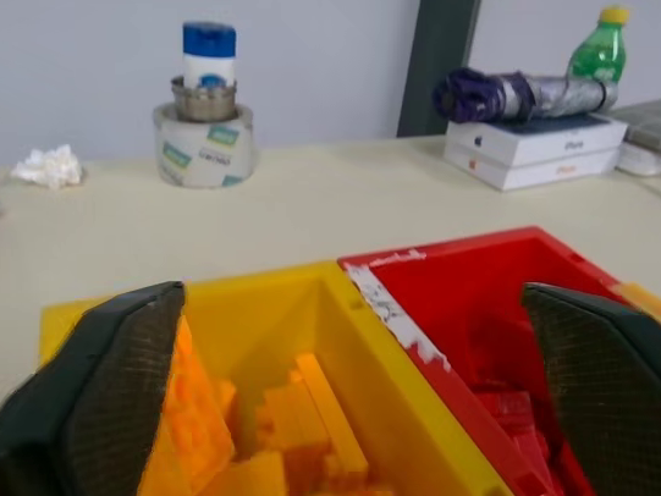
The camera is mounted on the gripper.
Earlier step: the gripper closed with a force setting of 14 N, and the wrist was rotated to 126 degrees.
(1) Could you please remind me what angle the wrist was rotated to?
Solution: The wrist was rotated to 126 degrees.
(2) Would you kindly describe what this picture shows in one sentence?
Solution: Two dark gripper fingers reach over a yellow bin and a red bin holding plastic pieces, with various household items on a pale table behind them.
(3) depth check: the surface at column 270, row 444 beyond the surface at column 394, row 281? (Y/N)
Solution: N.
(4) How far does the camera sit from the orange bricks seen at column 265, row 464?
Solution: 17.0 centimeters.
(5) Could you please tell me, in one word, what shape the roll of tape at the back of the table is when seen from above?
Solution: Round
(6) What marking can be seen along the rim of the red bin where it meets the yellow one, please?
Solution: Patchy white residue
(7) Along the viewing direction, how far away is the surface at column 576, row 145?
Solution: 53.7 centimeters.
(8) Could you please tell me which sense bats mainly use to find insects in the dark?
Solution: Hearing, through echolocation
